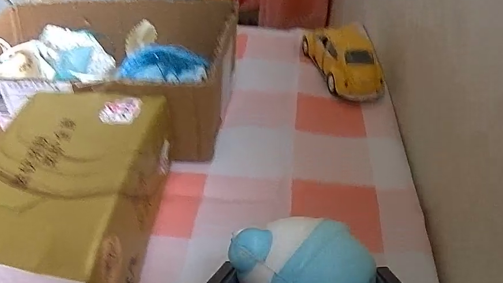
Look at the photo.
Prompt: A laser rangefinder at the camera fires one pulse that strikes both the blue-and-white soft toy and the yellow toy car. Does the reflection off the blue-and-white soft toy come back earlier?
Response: Yes.

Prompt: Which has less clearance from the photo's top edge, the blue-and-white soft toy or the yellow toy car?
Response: The yellow toy car.

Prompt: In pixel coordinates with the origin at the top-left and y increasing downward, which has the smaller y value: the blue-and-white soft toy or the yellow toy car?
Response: The yellow toy car.

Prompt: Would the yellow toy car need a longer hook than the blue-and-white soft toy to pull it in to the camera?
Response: Yes.

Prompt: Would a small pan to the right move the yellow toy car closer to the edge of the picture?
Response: No.

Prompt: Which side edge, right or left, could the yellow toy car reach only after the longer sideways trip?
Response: Left.

